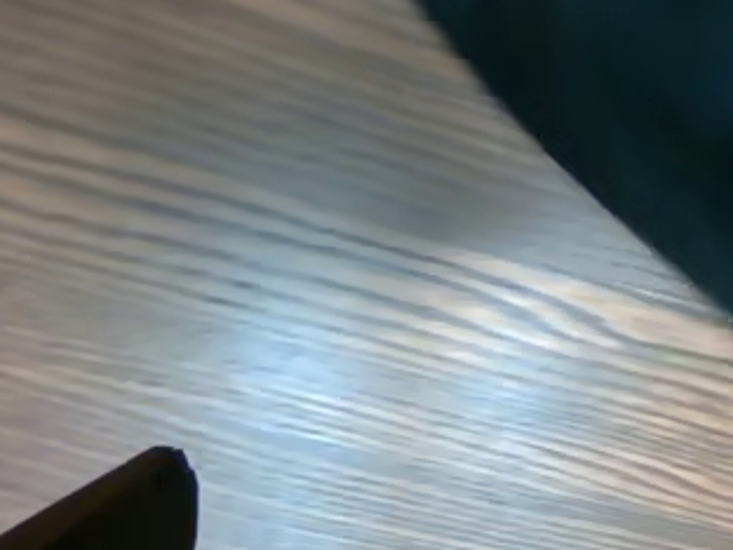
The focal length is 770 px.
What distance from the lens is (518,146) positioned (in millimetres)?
174

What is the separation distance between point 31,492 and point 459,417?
0.406 ft

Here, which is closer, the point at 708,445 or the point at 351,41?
the point at 351,41

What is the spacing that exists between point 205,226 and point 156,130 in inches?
1.00

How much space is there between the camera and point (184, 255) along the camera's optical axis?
19.7cm

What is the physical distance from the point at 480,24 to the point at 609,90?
3.3 cm

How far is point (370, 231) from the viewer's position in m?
0.19

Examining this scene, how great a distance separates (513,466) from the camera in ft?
0.73

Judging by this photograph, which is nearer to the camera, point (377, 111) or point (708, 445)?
point (377, 111)

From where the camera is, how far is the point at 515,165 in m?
0.18

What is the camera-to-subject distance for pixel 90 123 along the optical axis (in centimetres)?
18.2

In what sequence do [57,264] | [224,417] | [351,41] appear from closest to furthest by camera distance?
[351,41] → [57,264] → [224,417]

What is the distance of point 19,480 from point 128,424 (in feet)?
0.13

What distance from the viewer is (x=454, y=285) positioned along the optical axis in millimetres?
194

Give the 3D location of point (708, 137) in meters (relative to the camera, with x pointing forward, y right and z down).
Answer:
(0.168, 0.080, -0.032)

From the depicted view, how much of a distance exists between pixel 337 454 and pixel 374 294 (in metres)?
0.05

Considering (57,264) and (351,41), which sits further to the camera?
(57,264)

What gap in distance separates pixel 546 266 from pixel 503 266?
11 millimetres

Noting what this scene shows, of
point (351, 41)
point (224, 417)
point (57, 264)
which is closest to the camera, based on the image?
point (351, 41)

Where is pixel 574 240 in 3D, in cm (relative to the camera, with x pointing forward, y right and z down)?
(18.5, 5.2, -0.8)

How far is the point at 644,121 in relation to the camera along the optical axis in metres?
0.17

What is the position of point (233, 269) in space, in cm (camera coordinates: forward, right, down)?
(19.7, -3.2, -0.2)

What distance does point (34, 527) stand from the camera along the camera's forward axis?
0.08 metres
